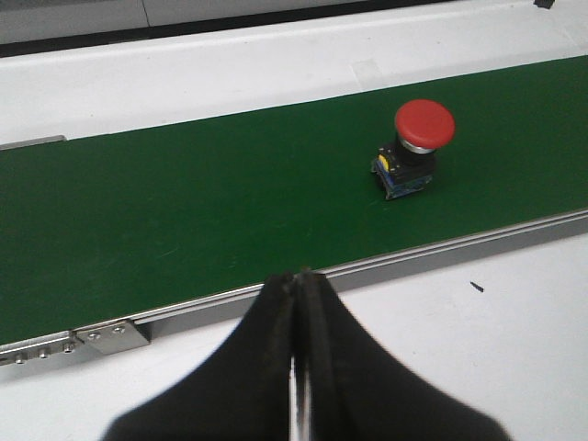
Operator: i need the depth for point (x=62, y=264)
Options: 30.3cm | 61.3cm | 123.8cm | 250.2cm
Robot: 30.3cm
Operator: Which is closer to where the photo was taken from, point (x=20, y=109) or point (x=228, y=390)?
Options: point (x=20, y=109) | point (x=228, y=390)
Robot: point (x=228, y=390)
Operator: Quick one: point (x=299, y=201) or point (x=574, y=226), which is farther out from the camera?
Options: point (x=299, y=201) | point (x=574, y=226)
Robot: point (x=574, y=226)
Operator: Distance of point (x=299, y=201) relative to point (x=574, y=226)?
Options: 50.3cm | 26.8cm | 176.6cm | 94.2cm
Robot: 26.8cm
